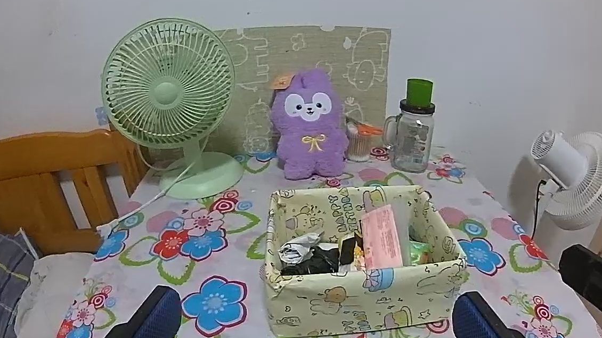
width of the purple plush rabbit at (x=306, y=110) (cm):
12.3
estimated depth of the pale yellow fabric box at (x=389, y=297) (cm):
29.6
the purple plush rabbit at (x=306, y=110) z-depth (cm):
60.8
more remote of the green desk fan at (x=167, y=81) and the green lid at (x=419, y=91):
green lid
